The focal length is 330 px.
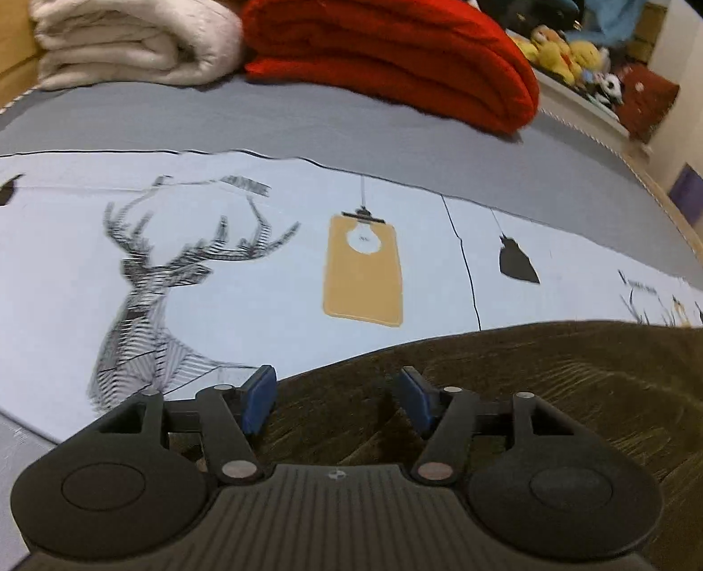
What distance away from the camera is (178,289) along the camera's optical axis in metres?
0.215

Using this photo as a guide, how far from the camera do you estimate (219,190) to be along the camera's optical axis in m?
0.291

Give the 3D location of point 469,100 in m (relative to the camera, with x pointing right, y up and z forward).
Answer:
(0.230, 0.357, 0.545)

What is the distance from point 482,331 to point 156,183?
1.082ft

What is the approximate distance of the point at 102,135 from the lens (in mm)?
332

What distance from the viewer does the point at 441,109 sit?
565 mm

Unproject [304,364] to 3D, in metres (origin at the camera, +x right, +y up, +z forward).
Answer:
(-0.029, -0.050, 0.204)

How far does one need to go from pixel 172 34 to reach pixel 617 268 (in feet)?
2.732

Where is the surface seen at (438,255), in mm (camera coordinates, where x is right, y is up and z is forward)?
(80, 27, 300)

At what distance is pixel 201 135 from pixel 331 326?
1.015ft

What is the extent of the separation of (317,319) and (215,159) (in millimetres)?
228

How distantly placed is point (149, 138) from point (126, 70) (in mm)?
328

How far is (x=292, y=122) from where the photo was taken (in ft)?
1.382

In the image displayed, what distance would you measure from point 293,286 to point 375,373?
9.2cm

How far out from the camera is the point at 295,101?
478 mm

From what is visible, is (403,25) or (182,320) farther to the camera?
(403,25)

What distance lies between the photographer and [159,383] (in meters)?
0.170

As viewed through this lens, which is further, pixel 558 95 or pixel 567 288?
pixel 558 95

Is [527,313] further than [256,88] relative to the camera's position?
No

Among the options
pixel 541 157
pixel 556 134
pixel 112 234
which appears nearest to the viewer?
pixel 112 234

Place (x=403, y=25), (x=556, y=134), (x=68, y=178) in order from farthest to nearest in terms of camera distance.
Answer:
1. (x=556, y=134)
2. (x=403, y=25)
3. (x=68, y=178)

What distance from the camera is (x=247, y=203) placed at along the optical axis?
0.941 ft

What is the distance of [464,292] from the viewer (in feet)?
0.912
